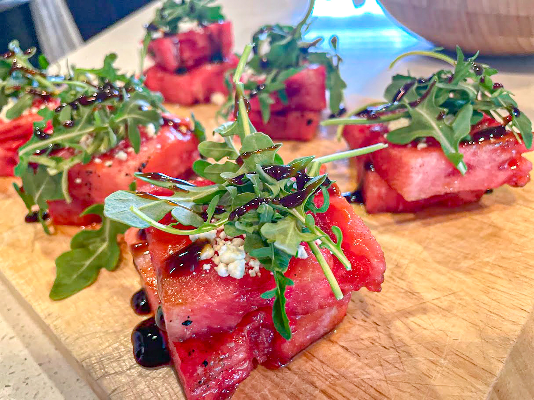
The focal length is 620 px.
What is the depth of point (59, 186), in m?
0.25
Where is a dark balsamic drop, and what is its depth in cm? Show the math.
Location: (150, 345)
Edge pixels: (142, 321), (157, 367)
Apparent size = √((157 − 142)² + (367 − 321)²) = 48 px
True size ≈ 1.6 cm
Distance = focal length × true size ÷ apparent size = 620 × 1.6 ÷ 48 = 20.7 cm
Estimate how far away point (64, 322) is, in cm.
21.1
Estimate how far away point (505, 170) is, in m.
0.23
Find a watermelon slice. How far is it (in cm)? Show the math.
Location: (252, 287)
Edge pixels: (161, 300), (382, 254)
Apparent size = √((382 − 161)² + (300 − 254)²) = 226 px
True size ≈ 6.7 cm
Distance = focal length × true size ÷ apparent size = 620 × 6.7 ÷ 226 = 18.4 cm
